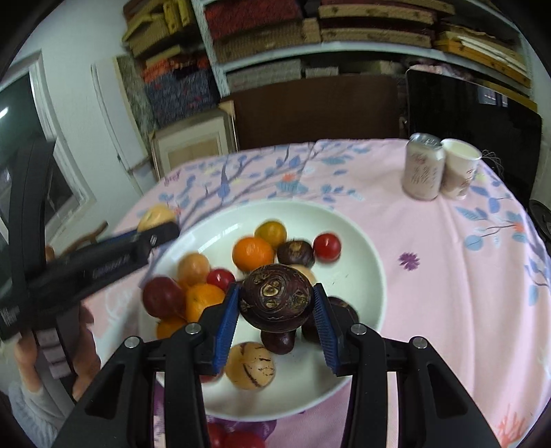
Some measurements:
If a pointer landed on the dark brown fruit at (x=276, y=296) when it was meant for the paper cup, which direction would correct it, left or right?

right

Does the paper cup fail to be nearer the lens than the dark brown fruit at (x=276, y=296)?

yes

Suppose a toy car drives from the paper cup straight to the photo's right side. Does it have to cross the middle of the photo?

no

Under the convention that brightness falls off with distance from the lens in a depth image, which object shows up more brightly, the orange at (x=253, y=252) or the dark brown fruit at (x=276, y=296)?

the dark brown fruit

